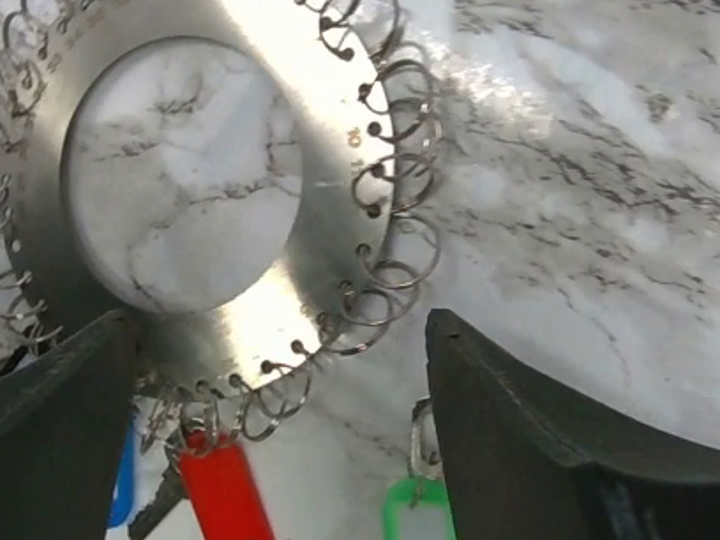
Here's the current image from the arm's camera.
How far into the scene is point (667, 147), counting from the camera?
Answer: 17.4 cm
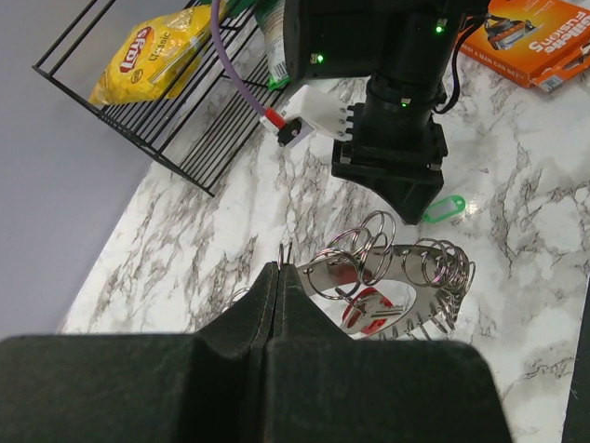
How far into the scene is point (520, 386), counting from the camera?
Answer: 31.2 cm
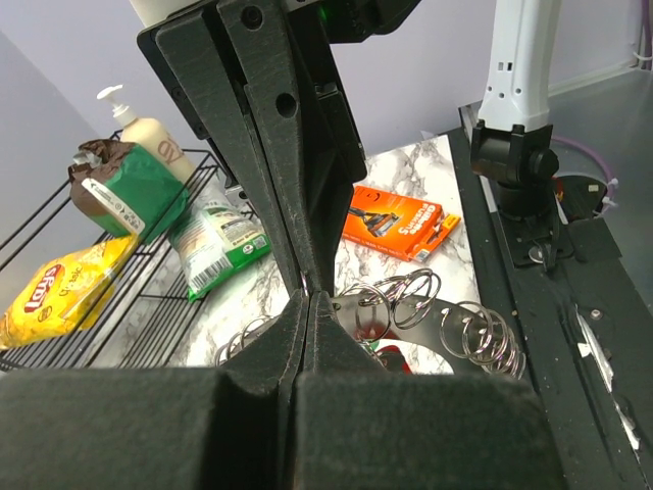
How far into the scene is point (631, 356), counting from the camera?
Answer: 38.5 cm
